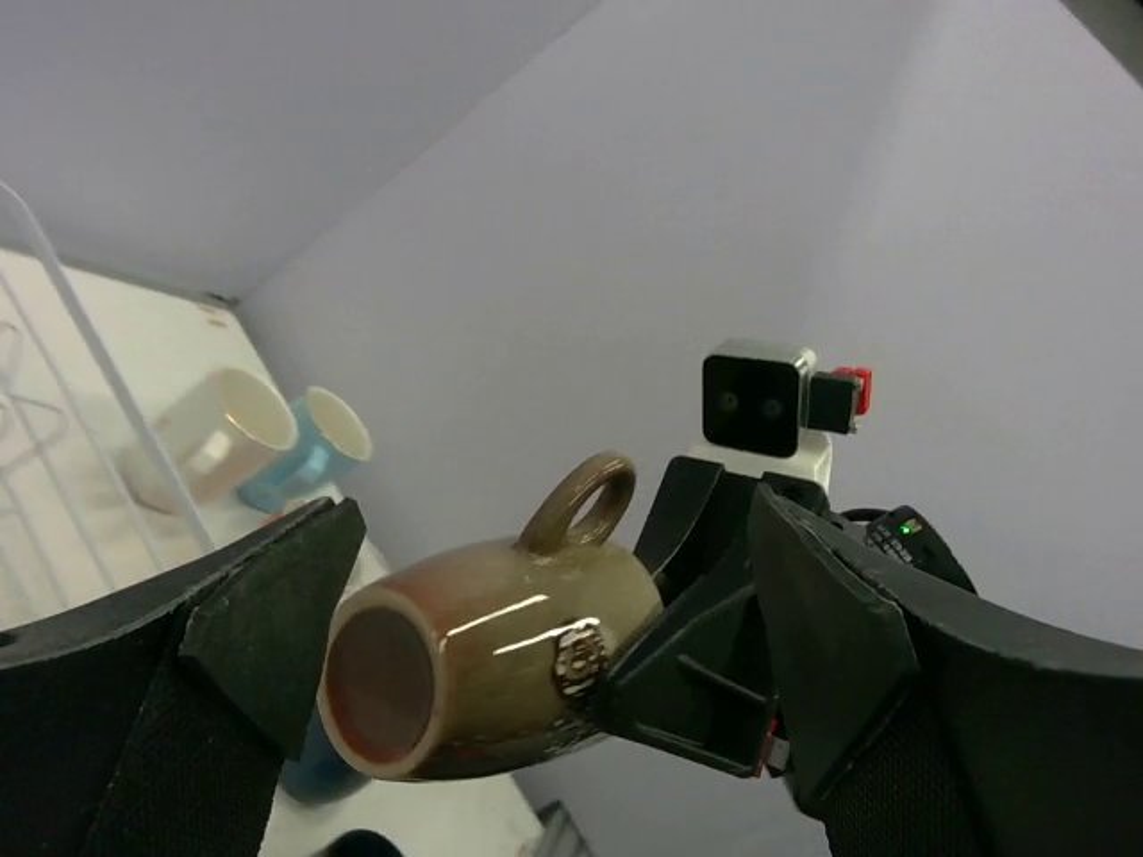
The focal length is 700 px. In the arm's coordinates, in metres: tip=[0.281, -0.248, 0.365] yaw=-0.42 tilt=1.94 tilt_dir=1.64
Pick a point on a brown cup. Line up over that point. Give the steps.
Brown cup: at (467, 659)
Spot straight below the gripper: (432, 633)
Error right in the image ≈ 0.008 m
Error up in the image ≈ -0.004 m
Image right, in the arm's axes = (cos(yaw), sin(yaw)) = (cos(-0.42), sin(-0.42)) = (0.913, -0.408)
Image up, in the arm's axes = (-sin(yaw), cos(yaw)) = (0.408, 0.913)
Move = error right * image right + error up * image up = 0.008 * (0.913, -0.408) + (-0.004) * (0.408, 0.913) = (0.006, -0.007) m
Target = tip + move = (0.281, -0.248) + (0.006, -0.007) = (0.287, -0.255) m
Length of the move = sqrt(0.006^2 + (-0.007)^2) = 0.009 m
Lined up before the move (within 0.02 m)? 0.009 < 0.02, so yes
